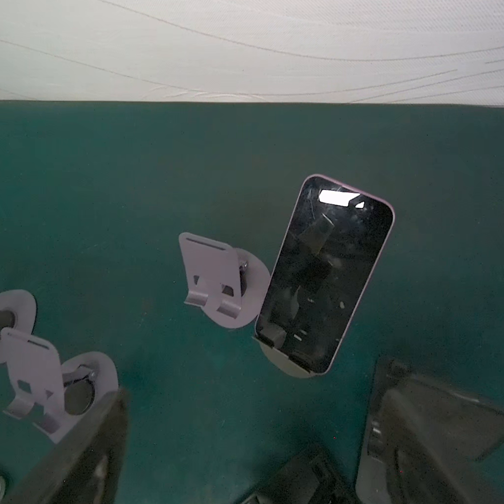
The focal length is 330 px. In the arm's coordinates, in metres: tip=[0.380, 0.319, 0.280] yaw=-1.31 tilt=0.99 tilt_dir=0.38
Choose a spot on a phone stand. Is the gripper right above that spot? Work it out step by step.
Phone stand: at (227, 277)
Going straight down, the gripper lands at: (300, 413)
Offset right in the picture ~ -0.053 m
Offset up in the picture ~ 0.102 m
Picture right, in the arm's axes = (cos(yaw), sin(yaw)) = (cos(-1.31), sin(-1.31)) = (0.258, -0.966)
Picture up, in the arm's axes = (-sin(yaw), cos(yaw)) = (0.966, 0.258)
Move = offset right * picture right + offset up * picture up = -0.053 * (0.258, -0.966) + 0.102 * (0.966, 0.258) = (0.085, 0.078) m
Target = tip + move = (0.380, 0.319) + (0.085, 0.078) = (0.465, 0.397) m
Distance to move = sqrt(0.085**2 + 0.078**2) = 0.115 m
Lined up (within 0.02 m)? 0.115 >= 0.02, so no
